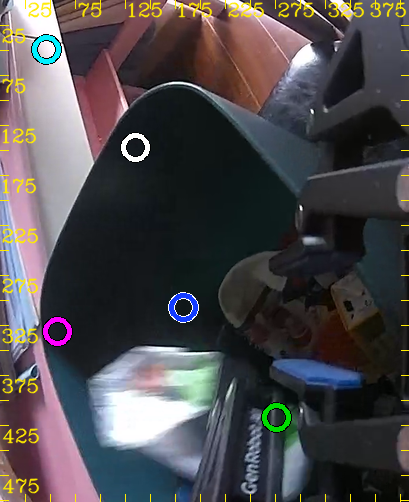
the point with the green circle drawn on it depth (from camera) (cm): 13.7
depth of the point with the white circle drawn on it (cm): 26.2
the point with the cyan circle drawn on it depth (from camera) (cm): 50.0
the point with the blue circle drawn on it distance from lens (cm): 37.1
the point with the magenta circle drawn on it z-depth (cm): 31.2
